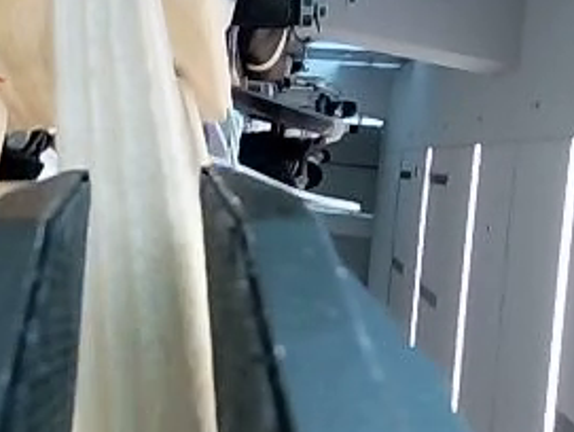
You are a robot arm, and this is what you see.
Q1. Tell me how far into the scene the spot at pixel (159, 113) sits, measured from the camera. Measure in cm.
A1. Approximately 12.5 cm.

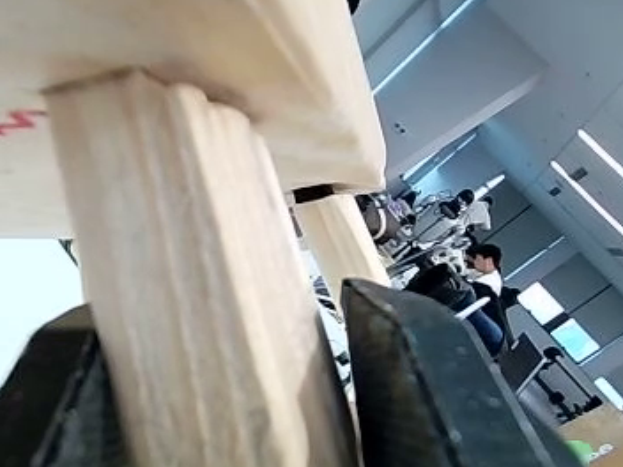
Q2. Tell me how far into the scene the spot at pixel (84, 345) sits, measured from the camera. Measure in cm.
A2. Approximately 6.6 cm.

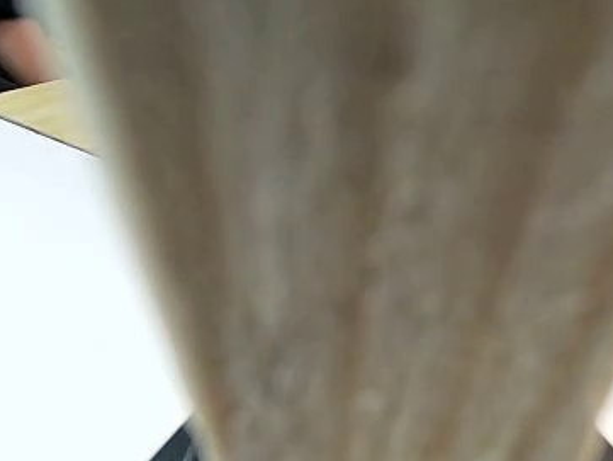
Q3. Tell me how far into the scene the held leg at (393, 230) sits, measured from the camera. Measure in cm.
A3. Approximately 4.0 cm.

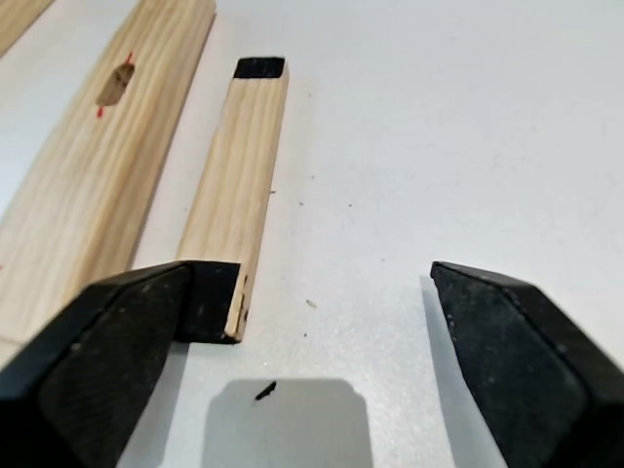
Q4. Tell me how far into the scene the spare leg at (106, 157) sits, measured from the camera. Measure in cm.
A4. Approximately 11.3 cm.

